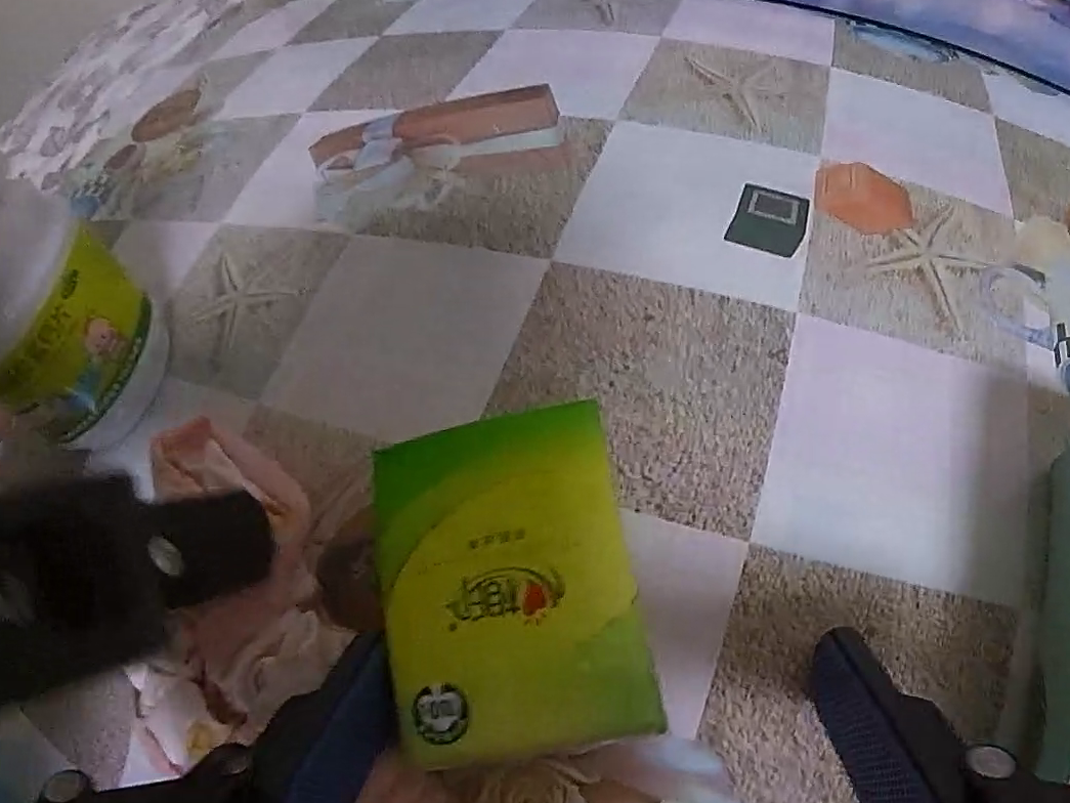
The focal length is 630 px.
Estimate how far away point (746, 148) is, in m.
0.175
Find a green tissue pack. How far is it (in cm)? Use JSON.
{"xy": [508, 587], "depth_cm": 10.6}
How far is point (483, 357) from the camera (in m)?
0.152
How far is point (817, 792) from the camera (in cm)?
10.8
